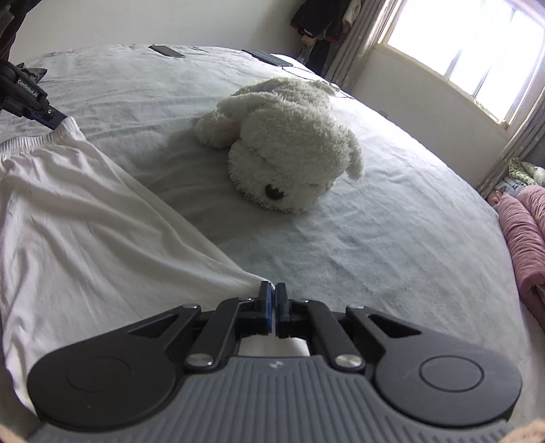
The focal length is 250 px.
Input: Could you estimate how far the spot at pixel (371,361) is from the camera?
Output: The depth is 6.4cm.
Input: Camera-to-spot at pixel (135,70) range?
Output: It's roughly 48.0cm from the lens.
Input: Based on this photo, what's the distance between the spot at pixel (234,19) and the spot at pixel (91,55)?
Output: Somewhere around 141.0cm.
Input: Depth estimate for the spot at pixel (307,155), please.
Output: It's 23.4cm away.
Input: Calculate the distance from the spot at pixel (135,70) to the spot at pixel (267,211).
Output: My estimate is 54.8cm.
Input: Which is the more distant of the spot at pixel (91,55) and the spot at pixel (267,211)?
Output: The spot at pixel (91,55) sits farther back.
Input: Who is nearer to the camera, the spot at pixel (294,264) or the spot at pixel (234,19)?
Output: The spot at pixel (294,264) is closer.
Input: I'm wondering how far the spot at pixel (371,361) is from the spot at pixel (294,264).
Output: Just about 16.9cm.
